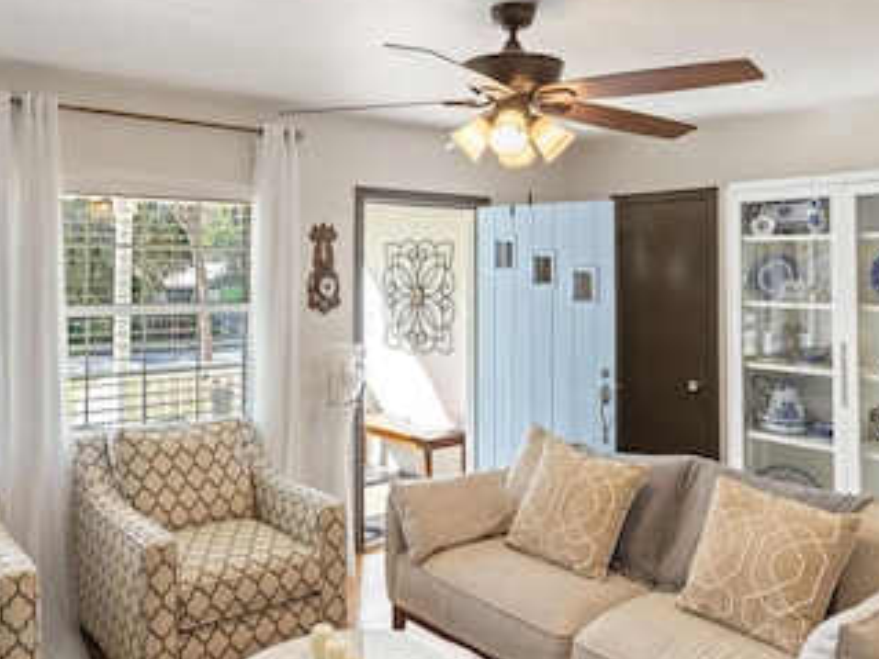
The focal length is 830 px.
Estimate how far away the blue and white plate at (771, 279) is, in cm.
421.9
